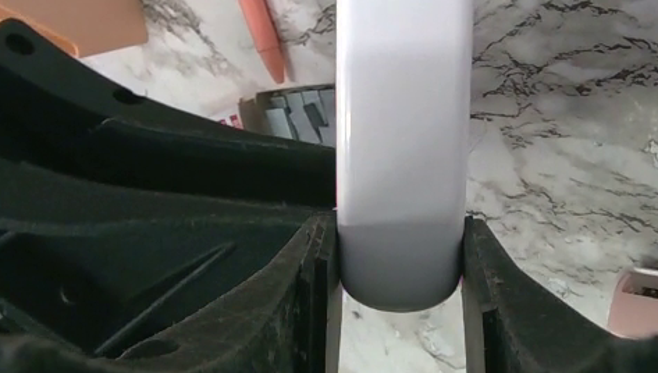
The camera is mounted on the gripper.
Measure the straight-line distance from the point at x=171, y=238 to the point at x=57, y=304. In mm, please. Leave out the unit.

34

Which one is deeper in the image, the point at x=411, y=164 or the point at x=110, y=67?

point at x=110, y=67

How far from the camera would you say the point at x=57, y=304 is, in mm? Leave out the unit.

170

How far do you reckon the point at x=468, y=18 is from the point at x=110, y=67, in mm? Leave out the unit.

374

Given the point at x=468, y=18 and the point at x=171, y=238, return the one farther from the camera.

point at x=171, y=238

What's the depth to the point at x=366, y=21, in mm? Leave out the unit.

119

